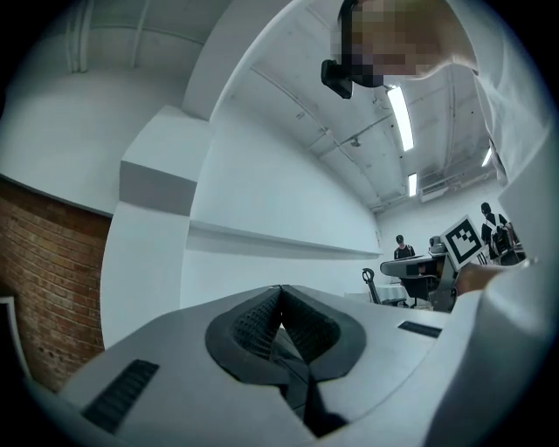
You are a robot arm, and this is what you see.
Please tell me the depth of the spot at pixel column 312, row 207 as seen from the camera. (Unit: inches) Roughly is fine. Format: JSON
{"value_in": 58}
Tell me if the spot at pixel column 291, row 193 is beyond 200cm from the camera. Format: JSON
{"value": false}
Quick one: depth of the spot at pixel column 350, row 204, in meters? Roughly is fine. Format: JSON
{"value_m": 2.33}
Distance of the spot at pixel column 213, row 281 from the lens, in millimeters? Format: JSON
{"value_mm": 791}
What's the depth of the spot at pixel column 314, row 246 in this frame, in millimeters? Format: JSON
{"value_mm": 1480}
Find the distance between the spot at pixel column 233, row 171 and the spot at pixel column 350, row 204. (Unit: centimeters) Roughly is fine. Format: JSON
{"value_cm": 220}
